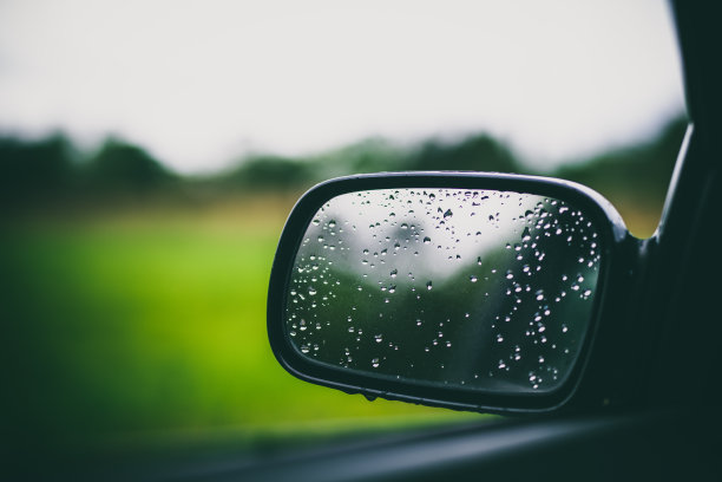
Need to know how long the black mirror frame is before moving on. Use a full sentence.
At full length, the black mirror frame measures close to 0.191 m.

How far does the black mirror frame lie from the point of view of this shot? Use a full sentence.
Looking through the camera, the black mirror frame is about 0.520 m away.

how far between the car side mirror housing at (445, 286) and the black mirror frame at (440, 180)
Use a full sentence.
Measured point to point, the car side mirror housing at (445, 286) and the black mirror frame at (440, 180) are 0.058 m apart.

